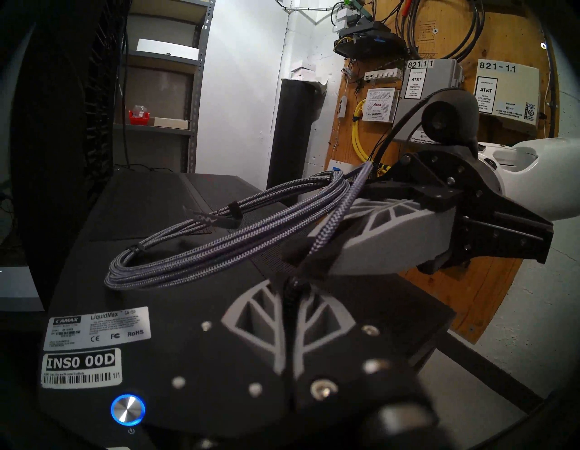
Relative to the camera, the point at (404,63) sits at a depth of 97.3 centimetres.
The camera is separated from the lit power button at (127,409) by 8.0 centimetres.
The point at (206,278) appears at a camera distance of 19.1 centimetres.
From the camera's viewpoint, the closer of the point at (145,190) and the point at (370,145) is the point at (145,190).
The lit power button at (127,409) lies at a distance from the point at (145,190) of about 39.1 centimetres.
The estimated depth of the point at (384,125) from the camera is 113.1 centimetres.
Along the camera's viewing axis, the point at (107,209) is 28.2 centimetres out.
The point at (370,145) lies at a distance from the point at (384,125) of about 12.9 centimetres.
